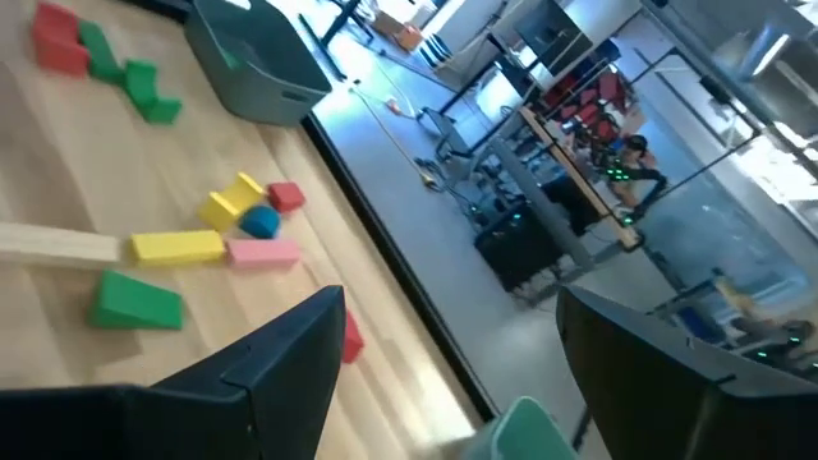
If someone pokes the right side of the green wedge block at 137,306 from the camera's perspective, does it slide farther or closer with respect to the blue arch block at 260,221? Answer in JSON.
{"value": "farther"}
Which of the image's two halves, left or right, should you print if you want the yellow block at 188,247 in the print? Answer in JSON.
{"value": "left"}
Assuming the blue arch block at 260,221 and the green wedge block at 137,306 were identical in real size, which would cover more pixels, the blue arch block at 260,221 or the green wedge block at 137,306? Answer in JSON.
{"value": "the green wedge block"}
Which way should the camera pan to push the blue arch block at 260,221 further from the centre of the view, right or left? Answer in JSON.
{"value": "right"}
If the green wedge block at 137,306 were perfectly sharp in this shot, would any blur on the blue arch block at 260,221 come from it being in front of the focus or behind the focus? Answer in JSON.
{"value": "behind the focus"}
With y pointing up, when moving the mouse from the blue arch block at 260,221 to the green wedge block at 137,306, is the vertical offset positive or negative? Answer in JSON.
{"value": "negative"}
